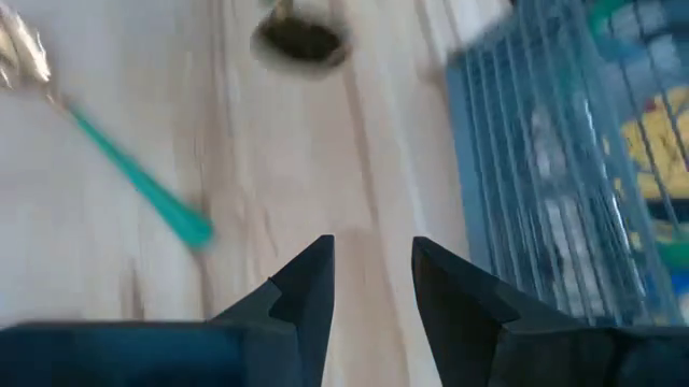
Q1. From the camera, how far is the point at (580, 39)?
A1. approx. 0.252 meters

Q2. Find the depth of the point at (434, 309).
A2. approx. 0.087 meters

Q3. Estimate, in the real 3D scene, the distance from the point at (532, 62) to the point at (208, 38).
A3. approx. 0.253 meters

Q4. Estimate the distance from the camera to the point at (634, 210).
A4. approx. 0.206 meters

